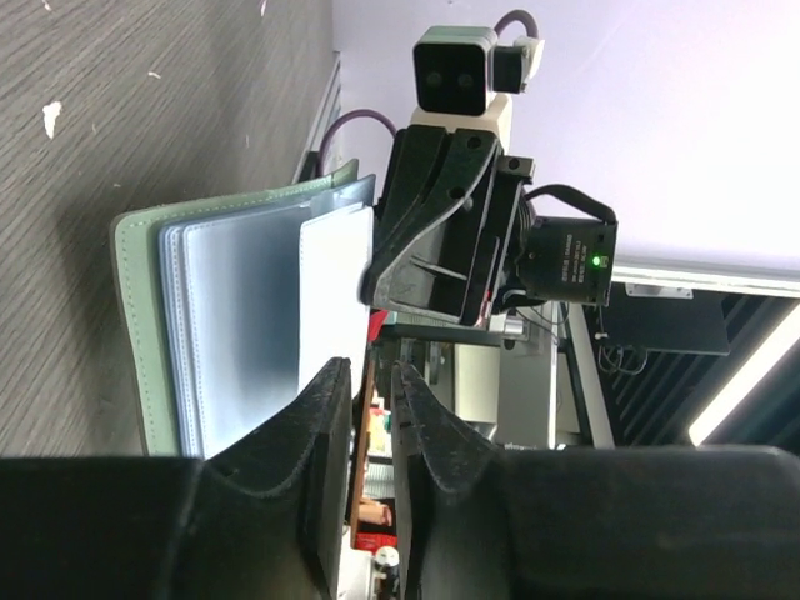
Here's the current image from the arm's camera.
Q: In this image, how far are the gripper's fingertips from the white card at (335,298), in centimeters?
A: 5.4
